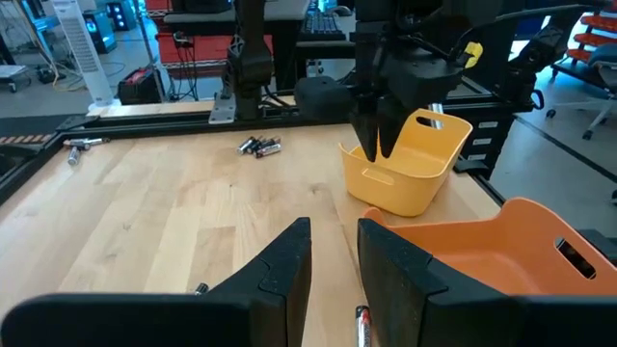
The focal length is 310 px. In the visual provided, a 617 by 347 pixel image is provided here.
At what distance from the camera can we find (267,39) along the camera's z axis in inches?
40.88

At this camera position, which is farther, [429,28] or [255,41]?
[255,41]

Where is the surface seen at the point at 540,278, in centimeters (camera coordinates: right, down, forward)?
(24.1, 10.7, 32.6)

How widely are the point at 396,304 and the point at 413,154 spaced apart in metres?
0.503

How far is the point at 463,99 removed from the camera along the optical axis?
0.713 m

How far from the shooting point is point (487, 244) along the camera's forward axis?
14.40 inches

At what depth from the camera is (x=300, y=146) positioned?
59.7 centimetres

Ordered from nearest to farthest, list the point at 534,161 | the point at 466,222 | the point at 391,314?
the point at 391,314 → the point at 466,222 → the point at 534,161

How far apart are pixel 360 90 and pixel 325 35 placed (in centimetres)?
78.3

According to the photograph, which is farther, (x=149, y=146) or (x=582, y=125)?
(x=582, y=125)

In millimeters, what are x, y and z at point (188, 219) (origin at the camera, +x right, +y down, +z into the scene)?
(-170, 59, 433)

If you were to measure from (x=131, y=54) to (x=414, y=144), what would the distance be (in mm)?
4471

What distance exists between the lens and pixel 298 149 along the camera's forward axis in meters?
0.583

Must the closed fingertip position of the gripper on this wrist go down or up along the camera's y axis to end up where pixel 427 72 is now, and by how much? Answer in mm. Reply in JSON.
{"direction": "up", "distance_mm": 113}

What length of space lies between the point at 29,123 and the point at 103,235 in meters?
3.206

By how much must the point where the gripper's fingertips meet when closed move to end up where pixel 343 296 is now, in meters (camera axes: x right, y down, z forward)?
(0.025, 0.108, 0.222)

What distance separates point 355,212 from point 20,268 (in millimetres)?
415

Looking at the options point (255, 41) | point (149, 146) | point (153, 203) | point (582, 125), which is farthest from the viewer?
point (582, 125)

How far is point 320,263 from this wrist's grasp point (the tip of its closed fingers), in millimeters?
271

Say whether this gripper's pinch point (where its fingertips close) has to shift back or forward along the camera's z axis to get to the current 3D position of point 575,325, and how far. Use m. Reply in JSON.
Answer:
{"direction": "back", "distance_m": 0.074}

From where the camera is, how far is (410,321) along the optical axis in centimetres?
6.6

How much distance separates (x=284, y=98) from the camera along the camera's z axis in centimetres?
79.1

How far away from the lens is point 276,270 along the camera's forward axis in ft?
0.219

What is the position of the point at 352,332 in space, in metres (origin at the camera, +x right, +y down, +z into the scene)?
(0.040, 0.149, 0.299)

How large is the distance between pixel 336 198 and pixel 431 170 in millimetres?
175

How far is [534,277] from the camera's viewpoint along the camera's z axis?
13.06 inches

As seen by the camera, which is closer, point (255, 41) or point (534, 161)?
point (255, 41)
